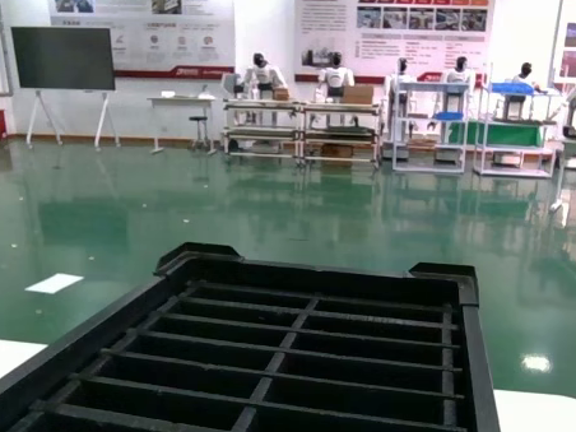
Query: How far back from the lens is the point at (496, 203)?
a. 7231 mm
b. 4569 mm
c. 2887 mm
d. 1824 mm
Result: b
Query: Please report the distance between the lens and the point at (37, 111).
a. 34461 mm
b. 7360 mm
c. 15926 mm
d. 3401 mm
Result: b
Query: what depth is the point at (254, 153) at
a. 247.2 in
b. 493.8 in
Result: a
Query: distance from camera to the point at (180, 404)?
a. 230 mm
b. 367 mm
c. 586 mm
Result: b
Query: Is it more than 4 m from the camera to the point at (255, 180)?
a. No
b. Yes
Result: b
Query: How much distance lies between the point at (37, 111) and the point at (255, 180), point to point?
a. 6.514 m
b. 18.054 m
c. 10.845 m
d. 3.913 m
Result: d
